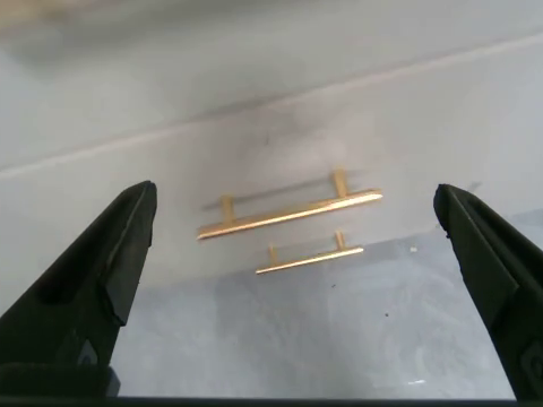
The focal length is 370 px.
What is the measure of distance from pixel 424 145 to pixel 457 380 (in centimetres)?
52.3

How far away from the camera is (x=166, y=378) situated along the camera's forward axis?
72.2 centimetres

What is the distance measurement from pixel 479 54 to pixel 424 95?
0.113ft

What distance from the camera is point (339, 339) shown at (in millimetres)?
674

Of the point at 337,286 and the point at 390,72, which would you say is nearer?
the point at 390,72

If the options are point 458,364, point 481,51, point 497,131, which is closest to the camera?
point 481,51

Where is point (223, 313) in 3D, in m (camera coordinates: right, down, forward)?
(-0.095, 0.219, 0.734)

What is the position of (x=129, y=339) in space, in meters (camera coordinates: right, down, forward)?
(-0.293, 0.282, 0.763)

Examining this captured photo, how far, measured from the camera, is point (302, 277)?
0.722 metres

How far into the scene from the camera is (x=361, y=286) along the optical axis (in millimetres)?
694

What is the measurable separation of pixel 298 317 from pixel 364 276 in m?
0.147

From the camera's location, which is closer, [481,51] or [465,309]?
[481,51]

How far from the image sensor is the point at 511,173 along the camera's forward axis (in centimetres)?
37.1

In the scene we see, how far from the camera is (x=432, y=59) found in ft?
0.635

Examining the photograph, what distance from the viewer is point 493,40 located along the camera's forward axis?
18.8 cm

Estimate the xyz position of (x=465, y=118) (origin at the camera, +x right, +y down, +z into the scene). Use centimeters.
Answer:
(13.2, -5.8, 25.1)

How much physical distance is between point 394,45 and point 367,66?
0.016 meters

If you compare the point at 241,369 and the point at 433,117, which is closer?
the point at 433,117

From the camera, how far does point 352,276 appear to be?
0.702m

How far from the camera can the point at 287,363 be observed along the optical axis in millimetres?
680

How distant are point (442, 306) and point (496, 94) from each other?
0.519m

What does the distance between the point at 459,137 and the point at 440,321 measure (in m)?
0.481

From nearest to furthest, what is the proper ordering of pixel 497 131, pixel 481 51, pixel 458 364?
pixel 481 51
pixel 497 131
pixel 458 364
